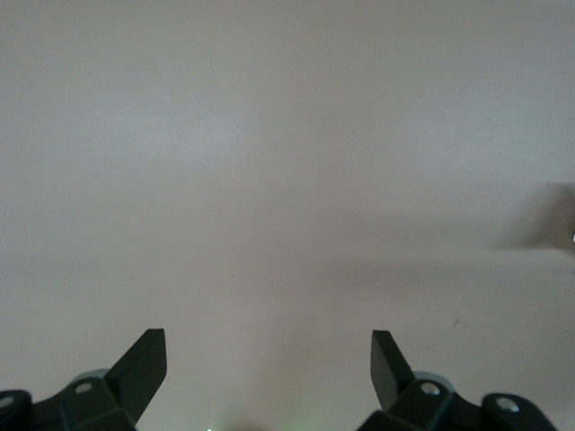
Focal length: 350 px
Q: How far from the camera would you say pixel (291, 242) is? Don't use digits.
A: sixty-three centimetres
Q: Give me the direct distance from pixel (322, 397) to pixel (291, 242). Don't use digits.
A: thirty-one centimetres
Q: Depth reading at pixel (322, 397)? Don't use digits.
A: sixty-seven centimetres
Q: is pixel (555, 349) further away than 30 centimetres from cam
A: yes
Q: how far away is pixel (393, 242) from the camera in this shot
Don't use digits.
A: sixty-three centimetres
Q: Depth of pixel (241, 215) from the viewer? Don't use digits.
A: sixty-two centimetres
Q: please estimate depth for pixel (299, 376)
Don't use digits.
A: sixty-seven centimetres
